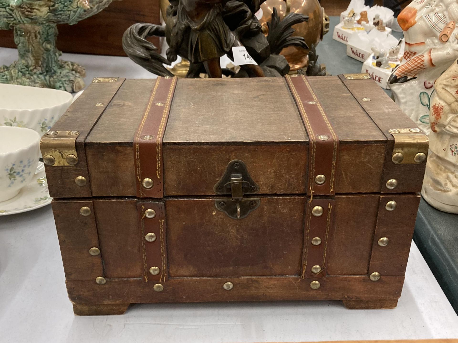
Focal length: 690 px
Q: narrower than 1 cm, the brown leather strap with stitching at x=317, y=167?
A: no
